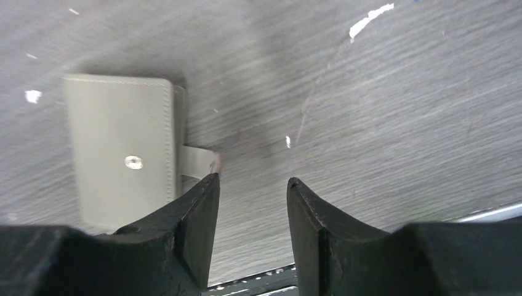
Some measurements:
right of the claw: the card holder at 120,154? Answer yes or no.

no

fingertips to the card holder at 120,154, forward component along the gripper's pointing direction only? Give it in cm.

2.4 centimetres

